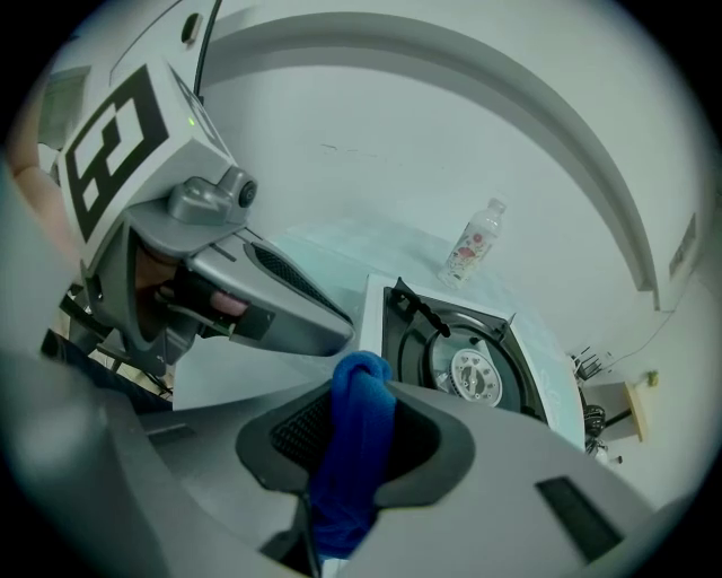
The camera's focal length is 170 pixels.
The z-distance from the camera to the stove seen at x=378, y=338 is 0.154 m.
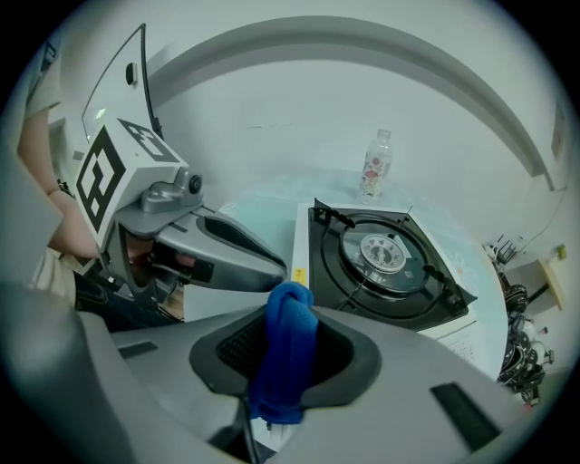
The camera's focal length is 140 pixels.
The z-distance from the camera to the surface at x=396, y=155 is 0.573 m.
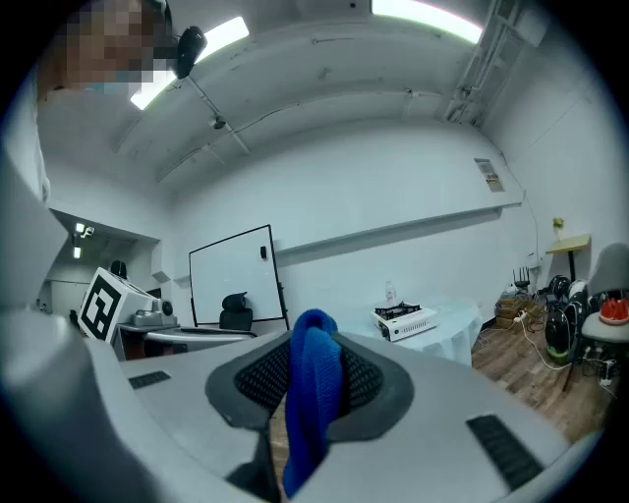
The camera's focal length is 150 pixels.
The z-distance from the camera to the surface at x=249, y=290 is 1.306 m.
